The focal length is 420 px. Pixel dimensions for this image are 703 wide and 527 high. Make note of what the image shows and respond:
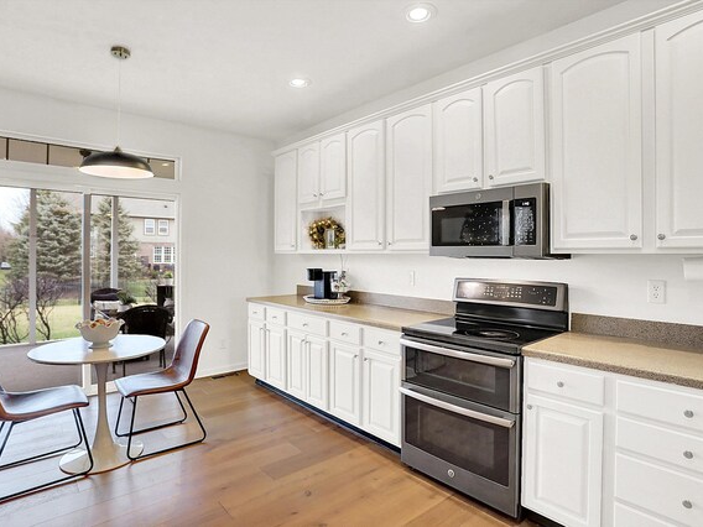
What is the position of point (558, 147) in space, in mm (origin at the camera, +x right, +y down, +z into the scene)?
(1126, -628, 2263)

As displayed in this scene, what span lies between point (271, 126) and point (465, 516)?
3.94 meters

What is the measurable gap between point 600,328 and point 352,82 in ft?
8.32

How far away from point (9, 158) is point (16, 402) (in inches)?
85.3

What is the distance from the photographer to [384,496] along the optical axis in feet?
7.73

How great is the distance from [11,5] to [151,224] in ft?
7.38

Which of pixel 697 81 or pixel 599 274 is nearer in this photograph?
pixel 697 81

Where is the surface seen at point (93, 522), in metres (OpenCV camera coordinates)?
(-1.30, 1.31, 2.10)

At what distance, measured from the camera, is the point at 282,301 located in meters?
4.06

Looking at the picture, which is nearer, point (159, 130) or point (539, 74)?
point (539, 74)

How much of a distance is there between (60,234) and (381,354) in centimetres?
317

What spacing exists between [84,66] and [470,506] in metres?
3.88

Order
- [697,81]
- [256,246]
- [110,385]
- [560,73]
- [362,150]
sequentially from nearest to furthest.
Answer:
[697,81] < [560,73] < [362,150] < [110,385] < [256,246]

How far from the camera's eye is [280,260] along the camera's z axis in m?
5.04

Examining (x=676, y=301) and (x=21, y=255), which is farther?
(x=21, y=255)

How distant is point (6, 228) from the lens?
3579 millimetres

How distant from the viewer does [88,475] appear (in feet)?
8.34

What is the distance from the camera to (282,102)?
12.5ft

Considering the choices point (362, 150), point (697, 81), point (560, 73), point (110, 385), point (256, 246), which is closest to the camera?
point (697, 81)

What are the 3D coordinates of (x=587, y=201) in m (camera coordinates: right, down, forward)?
(1.22, -0.32, 2.17)

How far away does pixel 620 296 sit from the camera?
2.32 metres

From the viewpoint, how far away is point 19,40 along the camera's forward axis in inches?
106

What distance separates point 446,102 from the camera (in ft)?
9.18
